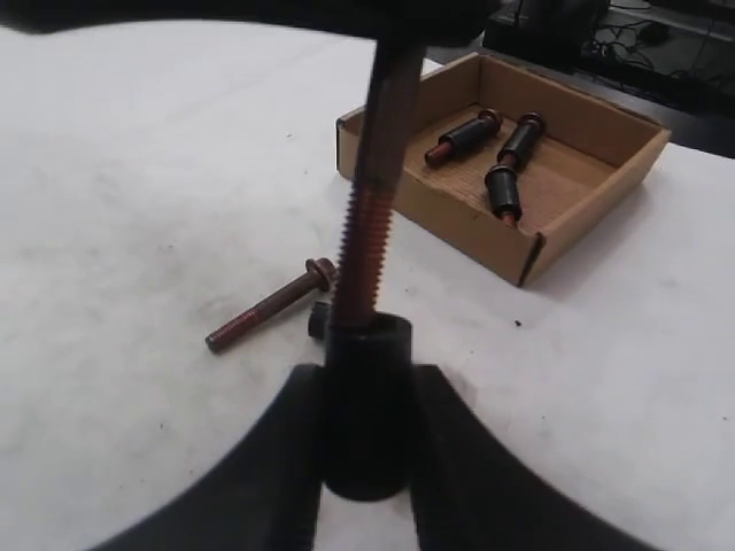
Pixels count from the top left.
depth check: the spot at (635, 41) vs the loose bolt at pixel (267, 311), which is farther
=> The spot at (635, 41).
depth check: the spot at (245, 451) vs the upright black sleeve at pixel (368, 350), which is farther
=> The upright black sleeve at pixel (368, 350).
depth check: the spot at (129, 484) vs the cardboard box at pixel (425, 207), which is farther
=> The cardboard box at pixel (425, 207).
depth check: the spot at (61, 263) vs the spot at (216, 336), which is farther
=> The spot at (61, 263).
